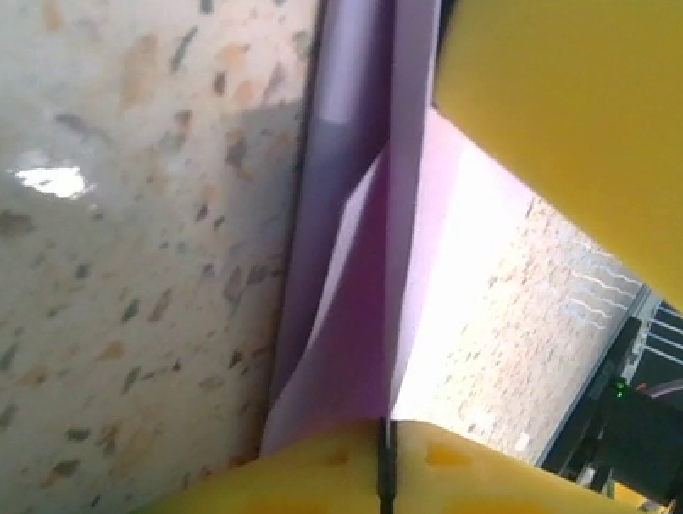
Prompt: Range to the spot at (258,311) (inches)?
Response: 2.9 in

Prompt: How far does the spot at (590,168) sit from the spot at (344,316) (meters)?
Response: 0.034 m

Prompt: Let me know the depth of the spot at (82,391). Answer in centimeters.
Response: 5.5 cm

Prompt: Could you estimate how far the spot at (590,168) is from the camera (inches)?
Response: 2.4 in

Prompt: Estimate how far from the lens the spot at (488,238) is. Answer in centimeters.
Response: 12.9 cm

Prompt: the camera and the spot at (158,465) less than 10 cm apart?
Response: yes

